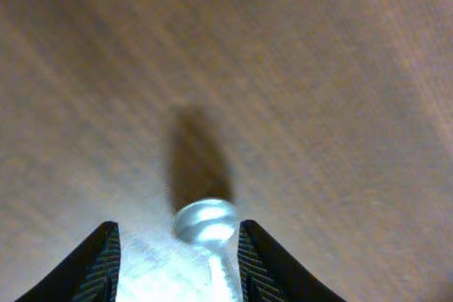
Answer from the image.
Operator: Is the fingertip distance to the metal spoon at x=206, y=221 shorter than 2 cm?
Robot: No
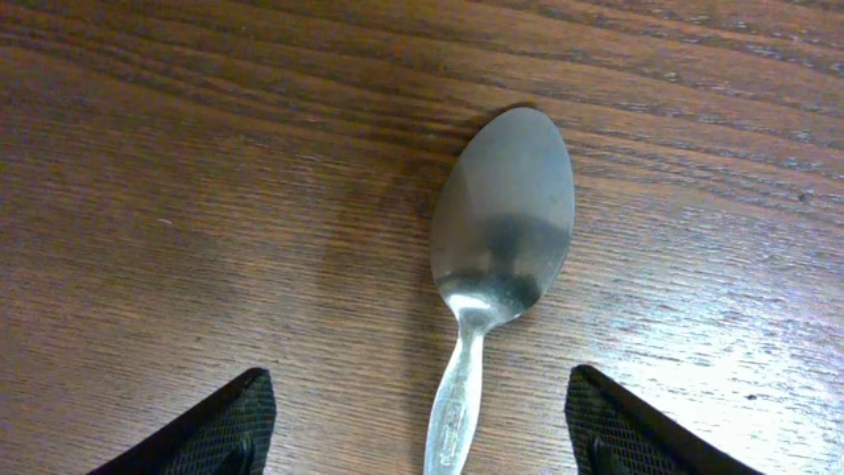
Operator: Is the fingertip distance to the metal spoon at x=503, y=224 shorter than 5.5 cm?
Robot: Yes
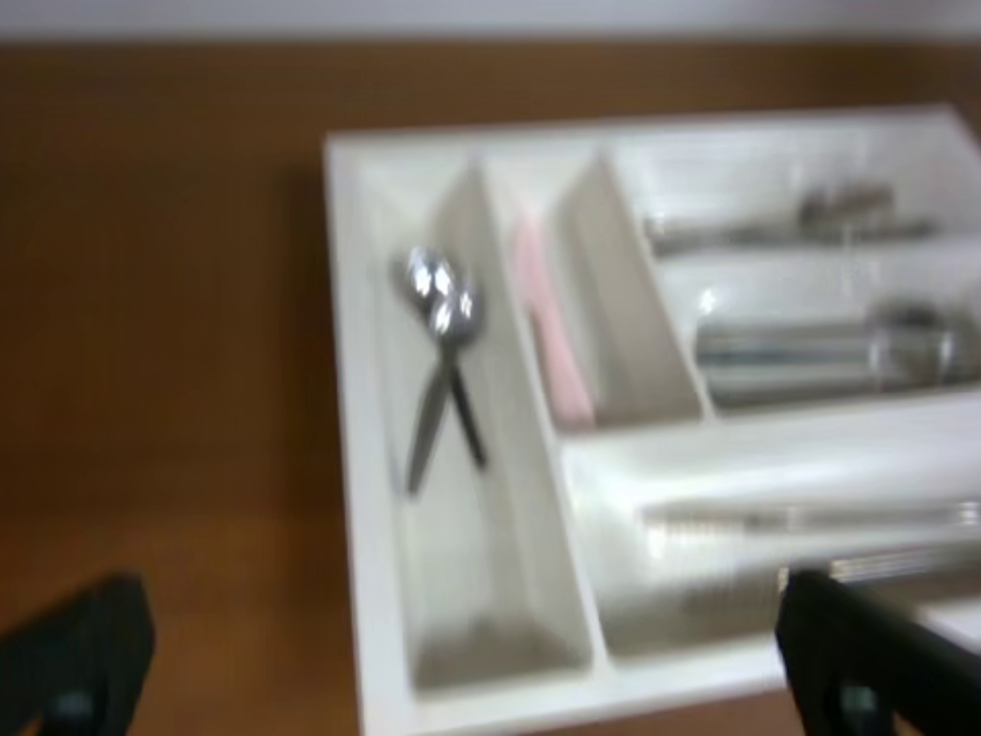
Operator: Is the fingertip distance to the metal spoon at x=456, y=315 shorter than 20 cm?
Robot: No
